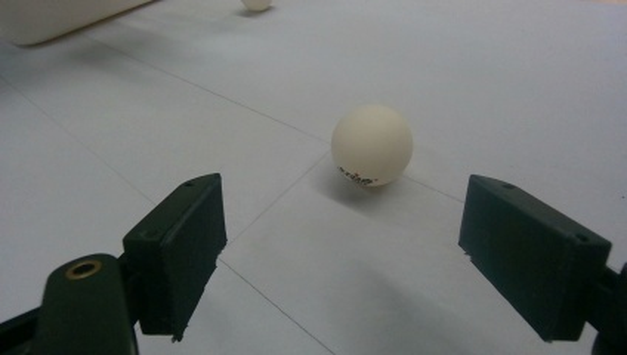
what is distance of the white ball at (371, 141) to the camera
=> 14.4 centimeters
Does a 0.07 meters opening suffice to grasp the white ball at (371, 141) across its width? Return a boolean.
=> true
